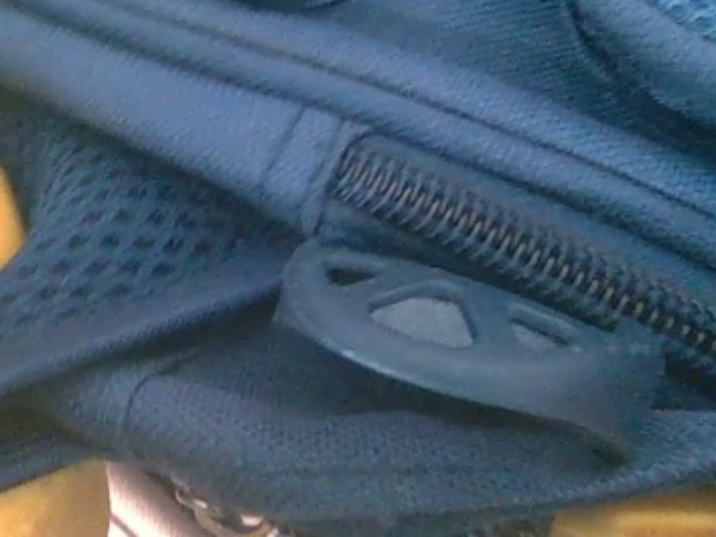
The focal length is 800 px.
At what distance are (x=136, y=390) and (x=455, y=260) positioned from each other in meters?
0.034

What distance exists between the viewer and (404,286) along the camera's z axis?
76 mm

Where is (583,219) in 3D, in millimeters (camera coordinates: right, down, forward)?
(22, -5, 82)

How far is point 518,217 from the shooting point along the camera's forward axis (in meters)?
0.082

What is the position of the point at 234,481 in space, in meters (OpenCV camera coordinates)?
(-0.011, 0.018, 0.070)

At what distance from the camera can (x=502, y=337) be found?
0.072 m

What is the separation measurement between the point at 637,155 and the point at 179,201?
0.162 feet

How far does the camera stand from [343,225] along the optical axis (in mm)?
85

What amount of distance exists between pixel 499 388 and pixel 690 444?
0.017 m

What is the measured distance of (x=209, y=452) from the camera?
0.071m

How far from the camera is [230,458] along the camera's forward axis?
0.231 feet

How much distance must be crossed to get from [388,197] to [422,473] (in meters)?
0.028

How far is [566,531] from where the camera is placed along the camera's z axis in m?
0.074

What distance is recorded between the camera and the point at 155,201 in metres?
0.090

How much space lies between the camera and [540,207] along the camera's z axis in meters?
0.082

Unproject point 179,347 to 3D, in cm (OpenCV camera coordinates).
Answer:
(-1.8, 0.8, 7.9)

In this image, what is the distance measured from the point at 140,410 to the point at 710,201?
5.7 centimetres
